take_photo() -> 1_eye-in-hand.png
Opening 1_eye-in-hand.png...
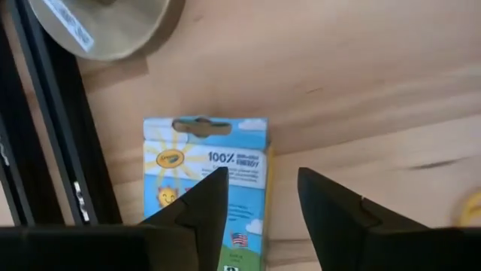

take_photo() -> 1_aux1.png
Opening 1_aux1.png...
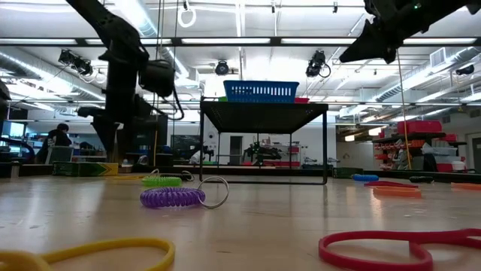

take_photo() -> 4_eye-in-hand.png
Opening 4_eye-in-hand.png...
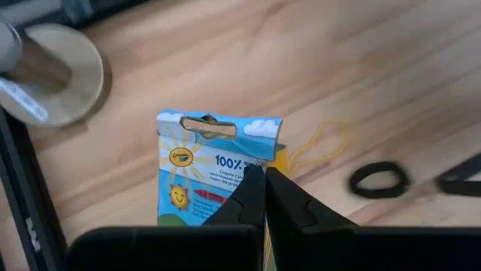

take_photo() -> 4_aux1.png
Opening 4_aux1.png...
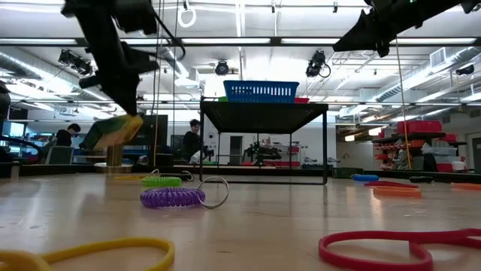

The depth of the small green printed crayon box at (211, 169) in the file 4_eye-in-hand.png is one hundred fifteen millimetres.
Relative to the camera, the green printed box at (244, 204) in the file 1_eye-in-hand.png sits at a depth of one hundred twenty-eight millimetres.
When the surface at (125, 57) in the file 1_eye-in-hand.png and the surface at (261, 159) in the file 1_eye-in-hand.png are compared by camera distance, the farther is the surface at (125, 57) in the file 1_eye-in-hand.png.
